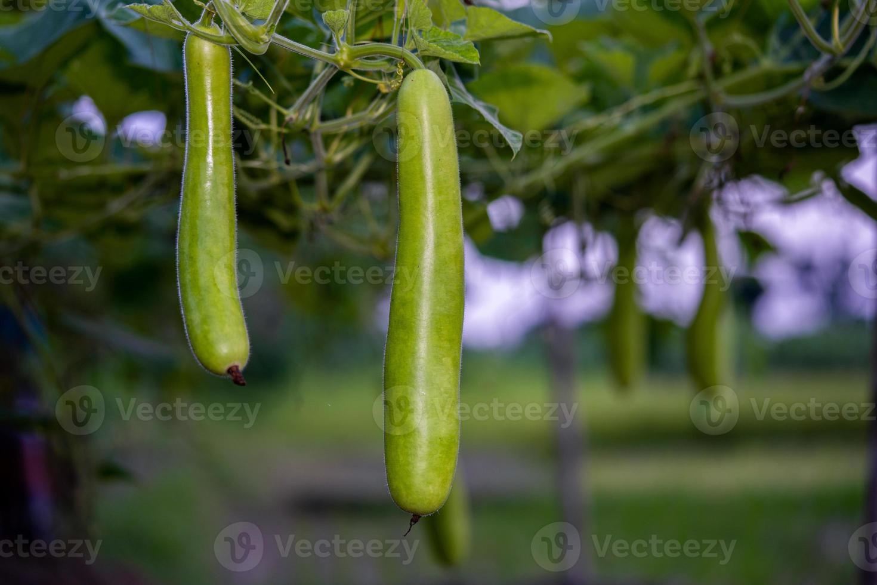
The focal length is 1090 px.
Relative to the camera, the long green gourd seen at (425, 304) sits at a depth of 853mm.
The longest side of the long green gourd seen at (425, 304) is approximately 349mm.
Measured across, the long green gourd seen at (425, 304) comes to 55mm.
